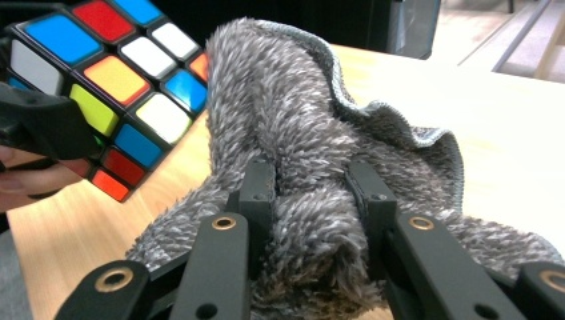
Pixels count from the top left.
estimated 3D distance, the grey fuzzy cloth at (300, 140) to point (403, 24) = 1.864 metres
viewer distance to the grey fuzzy cloth at (300, 140) = 0.091 metres
point (541, 220) camera range = 0.233 metres
depth of point (156, 20) = 0.118 metres
